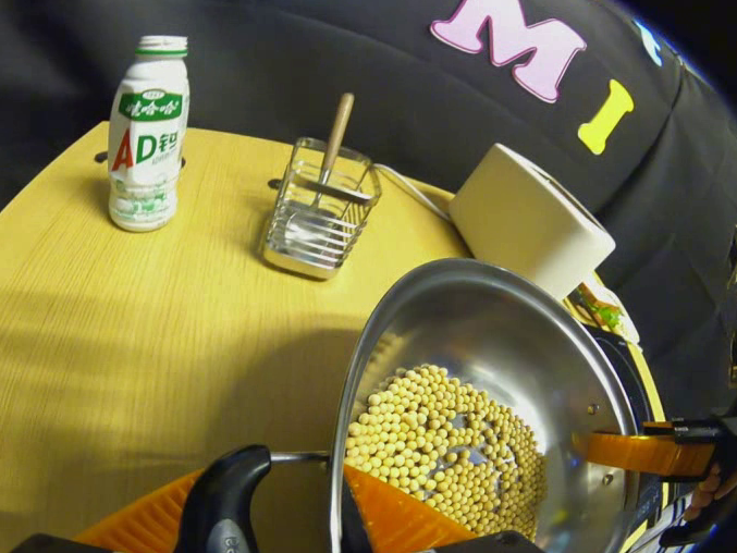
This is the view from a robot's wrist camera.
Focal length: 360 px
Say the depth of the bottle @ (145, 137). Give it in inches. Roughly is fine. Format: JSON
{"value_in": 8}

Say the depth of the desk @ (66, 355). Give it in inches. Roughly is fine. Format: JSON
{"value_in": 6}

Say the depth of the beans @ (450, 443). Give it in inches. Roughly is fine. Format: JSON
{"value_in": 8}

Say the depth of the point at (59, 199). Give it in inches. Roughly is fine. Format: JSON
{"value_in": 9}

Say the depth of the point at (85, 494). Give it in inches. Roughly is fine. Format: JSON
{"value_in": 4}

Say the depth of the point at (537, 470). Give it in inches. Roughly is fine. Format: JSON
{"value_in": 9}

